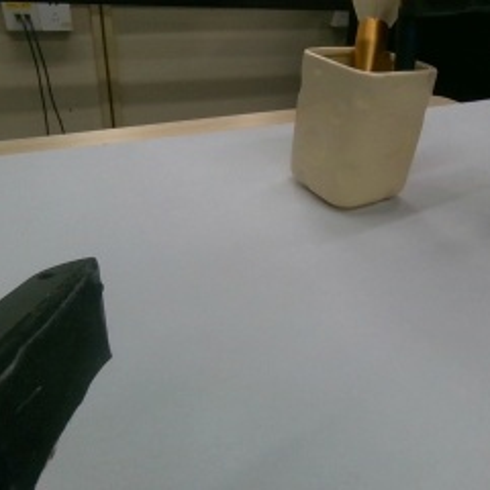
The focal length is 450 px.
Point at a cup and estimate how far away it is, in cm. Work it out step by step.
Location: (360, 125)
Opposite edges: (340, 207), (368, 73)
Apparent size = √((368 − 340)² + (207 − 73)²) = 137 px
Physical size ≈ 10.1 cm
Distance from the camera = focal length × physical size ÷ apparent size = 450 × 10.1 ÷ 137 = 33.2 cm
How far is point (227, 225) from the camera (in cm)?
32.6
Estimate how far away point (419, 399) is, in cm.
21.3
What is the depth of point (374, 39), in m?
0.342
